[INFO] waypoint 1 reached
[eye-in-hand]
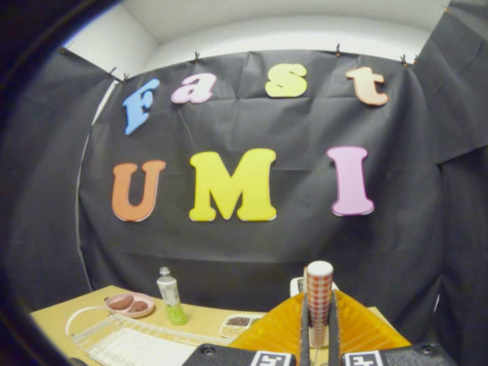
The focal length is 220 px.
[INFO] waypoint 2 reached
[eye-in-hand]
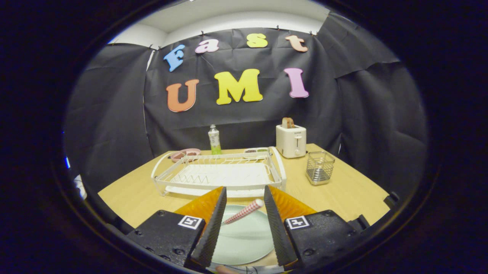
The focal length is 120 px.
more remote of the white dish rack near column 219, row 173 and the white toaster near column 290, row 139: the white toaster
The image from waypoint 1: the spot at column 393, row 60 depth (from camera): 86.1 cm
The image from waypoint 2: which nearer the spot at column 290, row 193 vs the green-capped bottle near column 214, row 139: the spot at column 290, row 193
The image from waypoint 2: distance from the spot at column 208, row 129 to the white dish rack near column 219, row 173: 52.4 cm
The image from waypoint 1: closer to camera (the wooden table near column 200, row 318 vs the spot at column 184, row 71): the wooden table near column 200, row 318
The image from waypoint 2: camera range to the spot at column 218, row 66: 80.0 cm
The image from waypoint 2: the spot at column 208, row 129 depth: 89.9 cm
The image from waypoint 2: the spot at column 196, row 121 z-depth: 88.1 cm
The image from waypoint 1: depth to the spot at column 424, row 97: 71.3 cm
